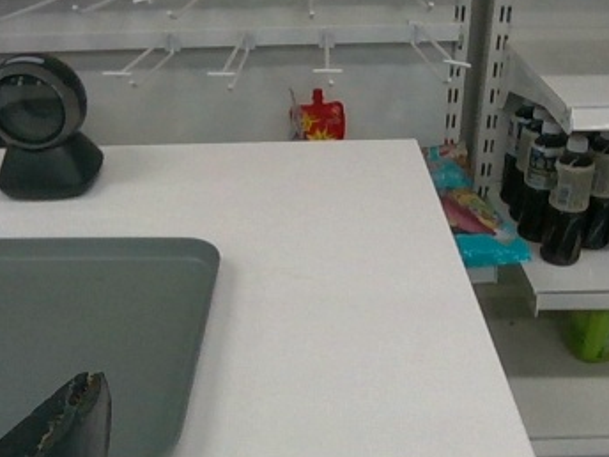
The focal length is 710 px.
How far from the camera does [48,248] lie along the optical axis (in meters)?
0.602

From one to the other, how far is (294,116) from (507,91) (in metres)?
0.373

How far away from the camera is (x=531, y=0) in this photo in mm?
1180

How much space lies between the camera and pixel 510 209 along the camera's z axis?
1250mm

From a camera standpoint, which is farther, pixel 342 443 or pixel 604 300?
pixel 604 300

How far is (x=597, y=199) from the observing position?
3.614ft

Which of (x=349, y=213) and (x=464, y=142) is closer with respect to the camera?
(x=349, y=213)

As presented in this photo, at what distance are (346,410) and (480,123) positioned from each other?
36.55 inches

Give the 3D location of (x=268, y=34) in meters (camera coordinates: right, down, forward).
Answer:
(-0.059, -0.326, 1.189)

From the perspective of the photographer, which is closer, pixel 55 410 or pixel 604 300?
pixel 55 410

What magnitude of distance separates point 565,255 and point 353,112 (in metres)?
0.441

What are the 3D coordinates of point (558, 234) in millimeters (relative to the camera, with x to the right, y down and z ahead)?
(401, 9, 1106)

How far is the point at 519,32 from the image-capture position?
1.204 metres

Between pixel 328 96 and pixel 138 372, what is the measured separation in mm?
856

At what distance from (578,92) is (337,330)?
635mm

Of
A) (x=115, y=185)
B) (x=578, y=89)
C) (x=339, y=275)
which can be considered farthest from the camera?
(x=578, y=89)

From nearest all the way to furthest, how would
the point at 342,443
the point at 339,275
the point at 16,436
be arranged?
1. the point at 16,436
2. the point at 342,443
3. the point at 339,275

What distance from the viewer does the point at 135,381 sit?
469 mm

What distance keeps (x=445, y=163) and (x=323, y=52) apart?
285 mm

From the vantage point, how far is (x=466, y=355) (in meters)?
0.495

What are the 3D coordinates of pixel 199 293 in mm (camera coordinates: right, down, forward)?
(-81, 50, 553)

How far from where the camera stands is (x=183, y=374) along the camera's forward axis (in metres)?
0.473

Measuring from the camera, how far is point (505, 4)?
46.50 inches
